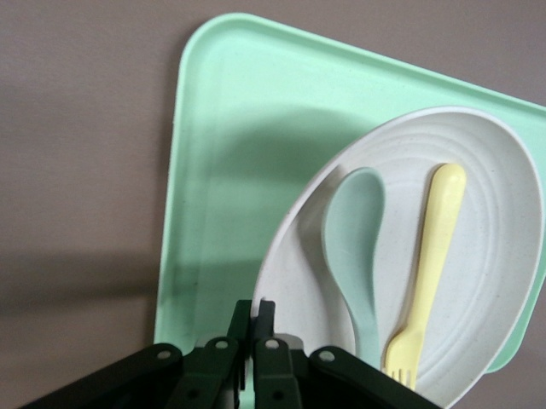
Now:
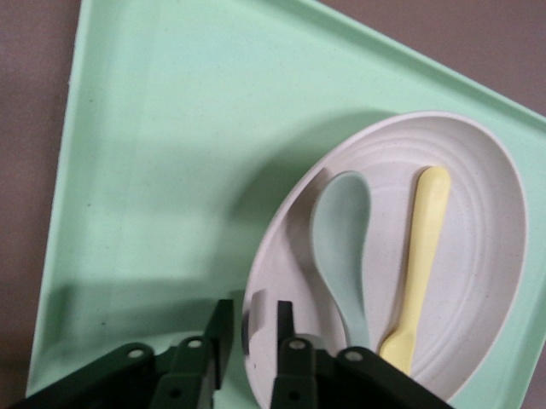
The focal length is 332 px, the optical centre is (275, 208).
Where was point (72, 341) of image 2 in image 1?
[177, 295]
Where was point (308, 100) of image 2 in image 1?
[331, 111]
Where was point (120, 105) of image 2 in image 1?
[201, 130]
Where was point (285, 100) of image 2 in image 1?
[314, 113]
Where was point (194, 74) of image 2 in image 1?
[249, 103]
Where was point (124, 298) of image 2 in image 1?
[209, 265]
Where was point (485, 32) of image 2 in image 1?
[473, 37]
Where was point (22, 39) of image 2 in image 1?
[140, 94]
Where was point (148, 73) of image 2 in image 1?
[218, 106]
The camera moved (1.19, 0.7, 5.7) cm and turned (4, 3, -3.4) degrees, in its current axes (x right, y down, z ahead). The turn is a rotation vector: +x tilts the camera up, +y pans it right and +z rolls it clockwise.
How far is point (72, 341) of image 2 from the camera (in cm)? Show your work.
Match in image 1: (177, 295)
Lens distortion: small
Without the rotation = (177, 295) rotated by (-4, -3, 3.4) degrees = (150, 315)
Parallax in x = 150 − 72 = 78 px
Pixels from centre = 150 − 275 = -125 px
Depth = (focal length × move right − pixels from centre × move ahead) / parallax = (332 × 1.19 − (-125) × 5.7) / 78 = (395.08 − (-712.5)) / 78 = 1107.58 / 78 = 14.2 cm
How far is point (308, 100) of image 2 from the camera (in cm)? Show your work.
Match in image 1: (331, 111)
Lens distortion: small
Without the rotation = (331, 111) rotated by (-4, -3, 3.4) degrees = (317, 139)
Parallax in y = 139 − 100 = 39 px
Pixels from centre = 139 − 208 = -69 px
Depth = (focal length × move down − pixels from centre × move ahead) / parallax = (332 × 0.7 − (-69) × 5.7) / 39 = (232.4 − (-393.3)) / 39 = 625.7 / 39 = 16.0 cm
